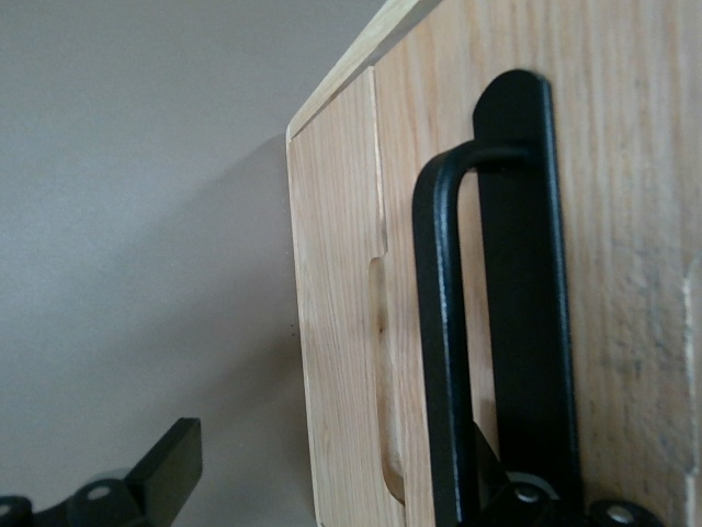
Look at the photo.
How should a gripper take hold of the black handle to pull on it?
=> Close the fingers around the raised bar, using the gap between it and the backplate.
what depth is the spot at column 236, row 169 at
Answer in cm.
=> 32.5 cm.
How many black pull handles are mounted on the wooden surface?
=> One handle
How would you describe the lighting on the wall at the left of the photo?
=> It is dim and uneven, with a soft shadow falling on the wall beside the wood.
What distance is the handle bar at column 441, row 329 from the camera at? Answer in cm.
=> 10.0 cm.
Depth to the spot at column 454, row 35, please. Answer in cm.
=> 13.2 cm.
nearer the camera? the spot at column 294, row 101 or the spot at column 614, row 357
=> The spot at column 614, row 357.
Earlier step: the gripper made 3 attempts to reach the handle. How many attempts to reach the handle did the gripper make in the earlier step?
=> The gripper made 3 attempts to reach the handle.
